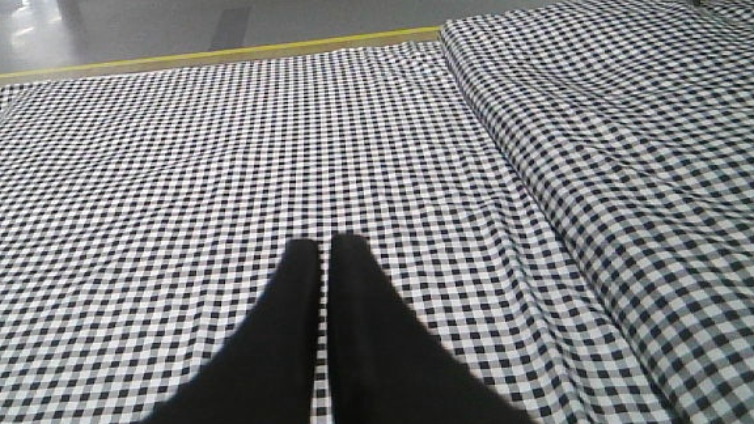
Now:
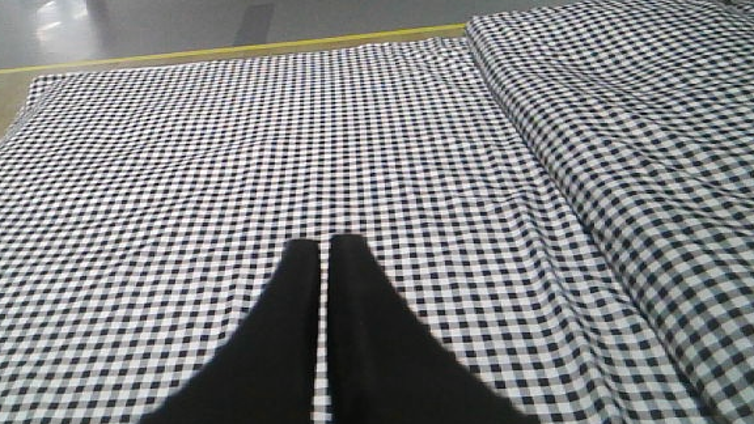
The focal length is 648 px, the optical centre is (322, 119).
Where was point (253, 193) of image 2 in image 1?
[223, 204]
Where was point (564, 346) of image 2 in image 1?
[537, 358]
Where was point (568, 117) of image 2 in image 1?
[541, 122]
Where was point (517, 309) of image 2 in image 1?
[490, 320]
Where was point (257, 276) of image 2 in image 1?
[226, 291]
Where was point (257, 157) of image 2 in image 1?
[228, 167]
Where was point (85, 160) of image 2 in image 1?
[51, 172]
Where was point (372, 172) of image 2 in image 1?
[345, 180]
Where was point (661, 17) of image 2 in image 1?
[633, 20]
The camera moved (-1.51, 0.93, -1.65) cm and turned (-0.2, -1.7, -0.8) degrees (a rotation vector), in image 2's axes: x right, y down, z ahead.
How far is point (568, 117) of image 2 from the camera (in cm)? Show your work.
Same point in image 1: (541, 122)
Lens distortion: small
With the camera's turn undone = (541, 122) rotated by (0.2, 1.7, 0.8) degrees = (563, 123)
Parallax in y = 123 - 117 = 6 px, too small to triangulate
Depth ≈ 94.2 cm
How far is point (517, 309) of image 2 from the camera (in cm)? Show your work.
Same point in image 1: (490, 320)
Lens distortion: small
With the camera's turn undone = (490, 320) rotated by (0.2, 1.7, 0.8) degrees = (508, 322)
Parallax in y = 322 - 309 = 13 px
Pixels from centre = 322 - 119 = 203 px
Depth = (focal length * move down - pixels from centre * move ahead) / parallax = (648 * 0.93 - 203 * (-1.65)) / 13 = (602.64 - (-334.95)) / 13 = 937.59 / 13 = 72.1 cm
